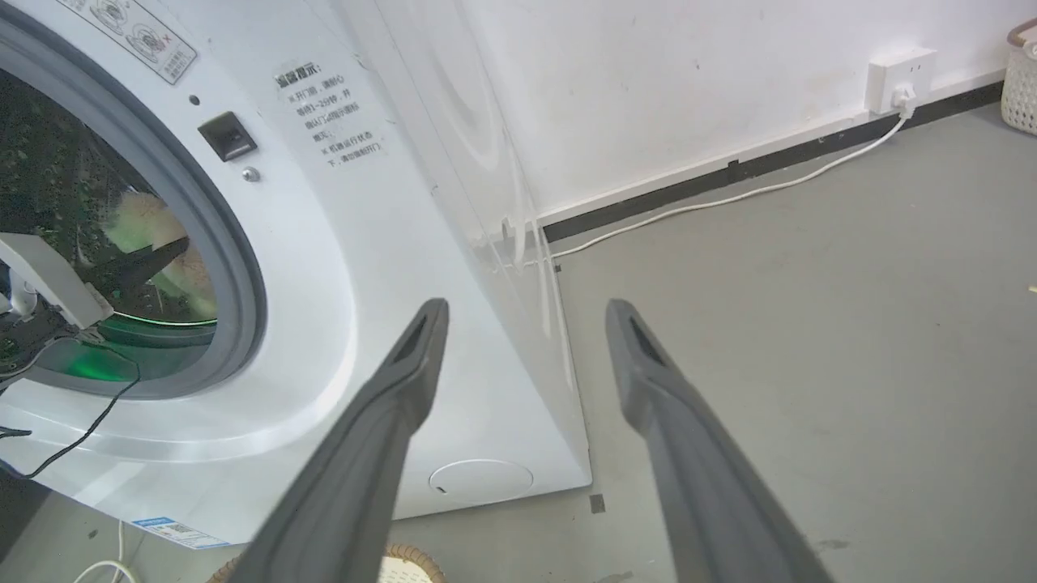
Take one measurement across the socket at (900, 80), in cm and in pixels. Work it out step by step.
Actual size ~ 10.9 cm
Endpoints: (866, 89), (933, 72)
Apparent size = sqrt((933 - 866)**2 + (89 - 72)**2) = 69 px
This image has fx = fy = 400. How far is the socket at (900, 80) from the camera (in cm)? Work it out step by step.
Distance from the camera = focal length * actual size / apparent size = 400 * 10.9 / 69 = 63.2 cm
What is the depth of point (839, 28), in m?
0.625
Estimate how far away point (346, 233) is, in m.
0.229
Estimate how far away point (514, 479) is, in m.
0.436
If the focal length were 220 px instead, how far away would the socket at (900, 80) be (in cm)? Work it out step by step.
Distance from the camera = focal length * actual size / apparent size = 220 * 10.9 / 69 = 34.8 cm
